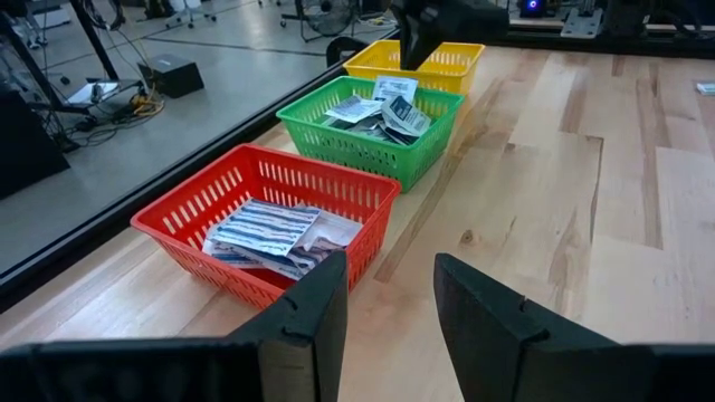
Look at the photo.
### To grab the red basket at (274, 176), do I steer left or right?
Left.

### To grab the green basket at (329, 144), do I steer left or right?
Left.

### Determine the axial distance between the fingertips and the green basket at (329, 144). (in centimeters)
24.1cm.

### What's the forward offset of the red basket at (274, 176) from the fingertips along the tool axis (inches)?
7.8in.

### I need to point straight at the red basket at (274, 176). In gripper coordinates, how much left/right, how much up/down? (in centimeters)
8.4cm left, 2.7cm down.

